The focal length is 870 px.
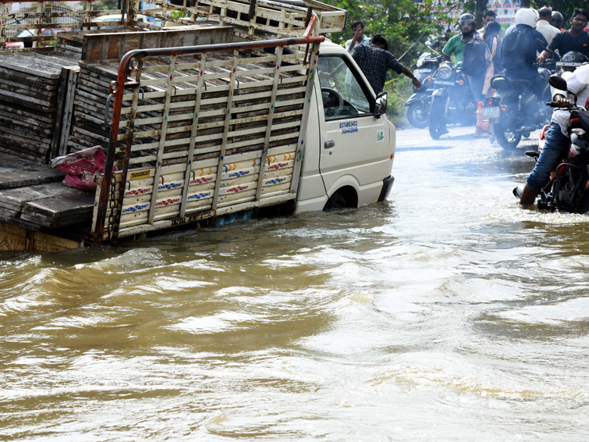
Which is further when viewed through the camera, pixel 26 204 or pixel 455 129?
pixel 455 129

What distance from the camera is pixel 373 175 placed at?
8435 mm

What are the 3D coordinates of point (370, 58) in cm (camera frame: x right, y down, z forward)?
(97, -210, 1122)

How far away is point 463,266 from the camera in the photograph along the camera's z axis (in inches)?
243

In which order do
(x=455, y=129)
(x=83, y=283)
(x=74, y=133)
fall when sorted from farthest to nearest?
(x=455, y=129) → (x=74, y=133) → (x=83, y=283)

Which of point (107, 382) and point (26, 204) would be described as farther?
point (26, 204)

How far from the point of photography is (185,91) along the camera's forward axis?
19.9 ft

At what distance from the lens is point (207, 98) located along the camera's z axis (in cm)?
632

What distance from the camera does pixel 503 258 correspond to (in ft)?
21.2

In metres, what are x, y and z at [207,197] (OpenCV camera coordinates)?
(-0.66, -0.18, 6.62)

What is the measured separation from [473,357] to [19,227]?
11.4 ft

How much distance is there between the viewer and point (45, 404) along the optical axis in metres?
3.55

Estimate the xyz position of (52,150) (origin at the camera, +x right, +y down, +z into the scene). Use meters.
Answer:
(-1.90, -0.55, 6.77)

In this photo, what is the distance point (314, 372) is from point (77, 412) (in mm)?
1063

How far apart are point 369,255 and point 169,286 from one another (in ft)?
5.46

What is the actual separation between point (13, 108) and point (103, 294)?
88.6 inches

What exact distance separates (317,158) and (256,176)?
2.69 ft

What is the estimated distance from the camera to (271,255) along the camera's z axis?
6.47 metres

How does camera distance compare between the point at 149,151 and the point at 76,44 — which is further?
the point at 76,44

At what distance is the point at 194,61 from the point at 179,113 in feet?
3.82

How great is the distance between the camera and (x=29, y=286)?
5418 mm

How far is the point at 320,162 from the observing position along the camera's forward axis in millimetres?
7666

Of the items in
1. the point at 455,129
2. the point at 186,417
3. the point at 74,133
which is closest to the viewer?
the point at 186,417
